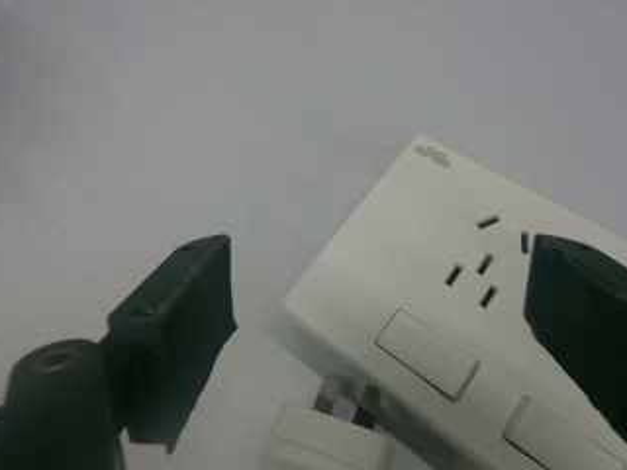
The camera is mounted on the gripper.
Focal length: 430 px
the small white plug at [328, 445] depth (from camera) (centimetres)	11.4
the power strip at [435, 294] camera distance (centimetres)	13.4
estimated depth of point [586, 122] (centimetres)	17.7
measured depth of point [386, 155] (centimetres)	18.8
point [290, 261] distance from viewpoint (centimetres)	17.5
